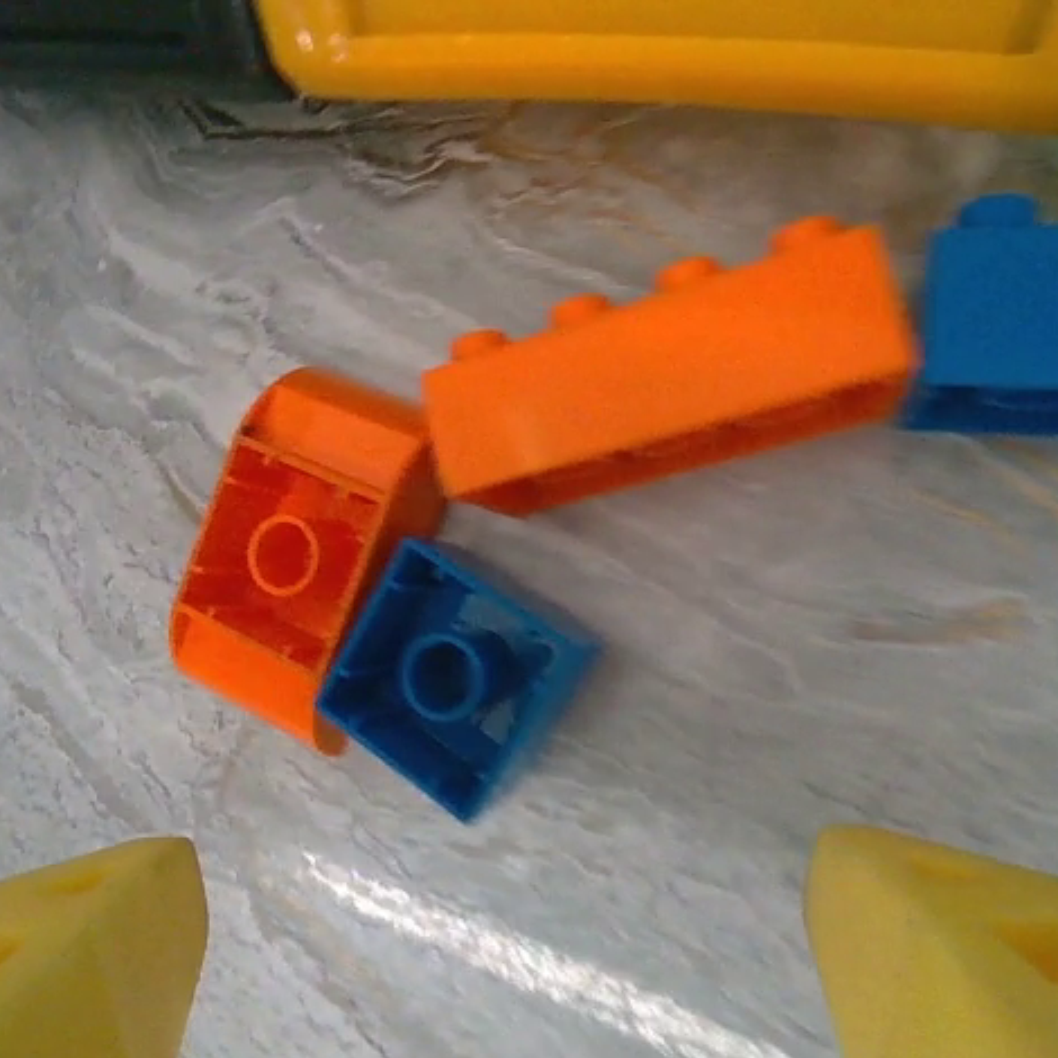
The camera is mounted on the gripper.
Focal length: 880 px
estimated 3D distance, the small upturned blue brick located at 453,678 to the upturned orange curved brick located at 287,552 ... 3.5 centimeters.
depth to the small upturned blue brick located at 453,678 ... 14.0 centimeters.
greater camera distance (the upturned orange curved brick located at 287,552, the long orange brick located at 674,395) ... The upturned orange curved brick.
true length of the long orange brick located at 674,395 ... 6.4 centimeters.
